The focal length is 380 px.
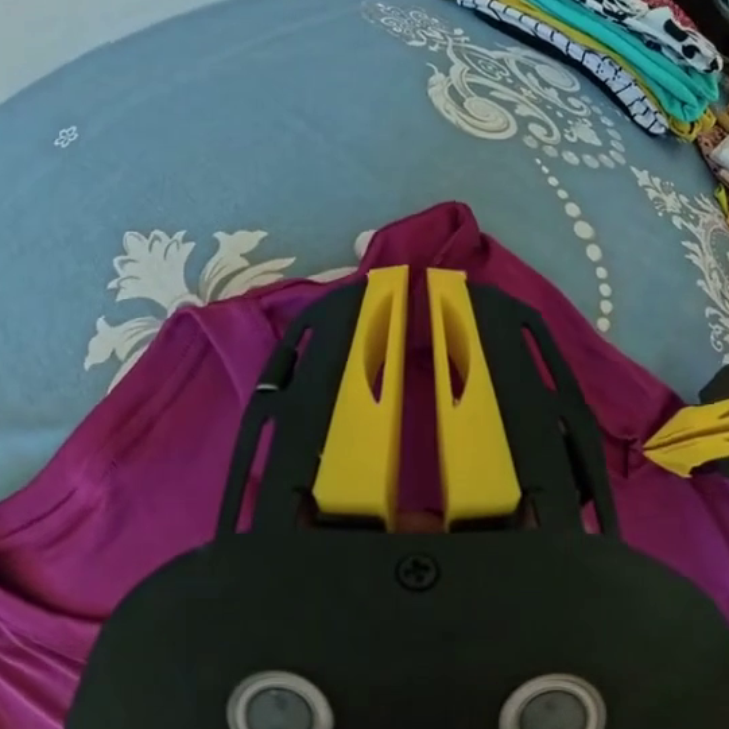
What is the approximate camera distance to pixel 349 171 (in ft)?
0.79

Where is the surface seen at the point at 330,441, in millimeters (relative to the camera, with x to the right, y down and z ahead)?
(-7, 16, 78)

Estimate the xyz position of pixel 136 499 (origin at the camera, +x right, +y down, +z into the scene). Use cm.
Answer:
(-11.0, 6.8, 16.2)

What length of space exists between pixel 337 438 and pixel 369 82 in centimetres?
32.3

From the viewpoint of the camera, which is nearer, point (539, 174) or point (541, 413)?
point (541, 413)

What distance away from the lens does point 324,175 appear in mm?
237

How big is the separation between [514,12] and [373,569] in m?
0.55

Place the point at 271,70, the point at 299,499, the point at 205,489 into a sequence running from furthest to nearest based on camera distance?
the point at 271,70, the point at 205,489, the point at 299,499

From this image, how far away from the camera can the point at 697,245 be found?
0.26 meters

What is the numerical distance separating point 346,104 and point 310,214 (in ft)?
0.39

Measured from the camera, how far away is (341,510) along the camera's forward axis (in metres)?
0.07

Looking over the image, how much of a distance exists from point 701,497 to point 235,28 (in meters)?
0.57

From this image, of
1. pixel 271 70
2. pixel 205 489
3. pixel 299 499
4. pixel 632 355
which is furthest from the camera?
pixel 271 70

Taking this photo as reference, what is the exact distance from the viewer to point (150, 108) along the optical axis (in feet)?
0.76

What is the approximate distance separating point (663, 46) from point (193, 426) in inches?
21.53

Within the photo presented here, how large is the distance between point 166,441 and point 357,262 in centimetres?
14.5

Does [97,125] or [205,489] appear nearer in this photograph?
[205,489]

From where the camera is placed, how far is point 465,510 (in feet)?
0.22

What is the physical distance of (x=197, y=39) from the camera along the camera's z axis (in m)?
0.26

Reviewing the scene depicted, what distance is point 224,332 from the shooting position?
0.17 m

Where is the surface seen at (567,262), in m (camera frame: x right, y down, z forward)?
(0.146, -0.070, 0.238)

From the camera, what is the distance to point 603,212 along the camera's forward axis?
10.12 inches

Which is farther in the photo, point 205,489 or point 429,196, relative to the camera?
point 429,196
